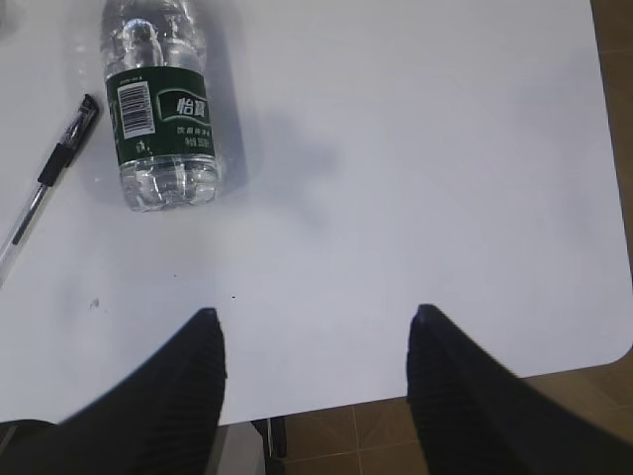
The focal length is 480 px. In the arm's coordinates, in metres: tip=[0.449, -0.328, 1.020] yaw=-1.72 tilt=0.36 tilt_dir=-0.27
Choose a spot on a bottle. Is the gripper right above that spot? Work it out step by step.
Bottle: at (152, 40)
Spot straight below the gripper: (292, 232)
Error right in the picture ≈ -0.085 m
Error up in the picture ≈ 0.122 m
Picture right, in the arm's axes = (cos(yaw), sin(yaw)) = (cos(-1.72), sin(-1.72)) = (-0.149, -0.989)
Picture up, in the arm's axes = (-sin(yaw), cos(yaw)) = (0.989, -0.149)
Move = error right × picture right + error up × picture up = -0.085 × (-0.149, -0.989) + 0.122 × (0.989, -0.149) = (0.133, 0.066) m
Target = tip + move = (0.449, -0.328) + (0.133, 0.066) = (0.582, -0.262) m
Distance to move = √(0.133² + 0.066²) = 0.148 m
Lined up (within 0.02 m)? 0.148 ≥ 0.02, so no
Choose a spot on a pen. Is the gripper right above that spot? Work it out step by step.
Pen: at (84, 121)
Spot straight below the gripper: (292, 232)
Error right in the picture ≈ -0.144 m
Error up in the picture ≈ 0.078 m
Picture right, in the arm's axes = (cos(yaw), sin(yaw)) = (cos(-1.72), sin(-1.72)) = (-0.149, -0.989)
Picture up, in the arm's axes = (-sin(yaw), cos(yaw)) = (0.989, -0.149)
Move = error right × picture right + error up × picture up = -0.144 × (-0.149, -0.989) + 0.078 × (0.989, -0.149) = (0.099, 0.131) m
Target = tip + move = (0.449, -0.328) + (0.099, 0.131) = (0.548, -0.197) m
Distance to move = √(0.099² + 0.131²) = 0.164 m
Lined up (within 0.02 m)? 0.164 ≥ 0.02, so no
